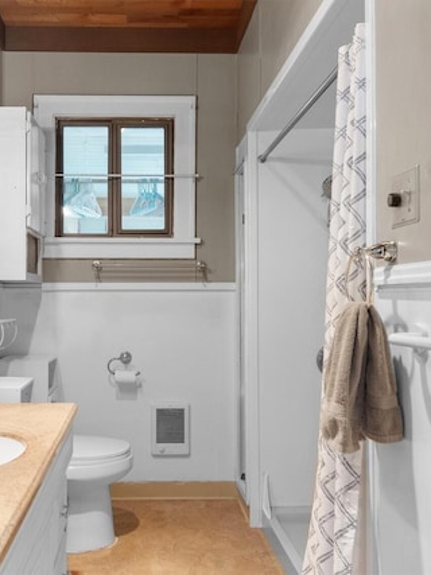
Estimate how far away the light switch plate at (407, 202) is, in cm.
105.3
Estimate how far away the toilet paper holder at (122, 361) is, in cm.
299.6
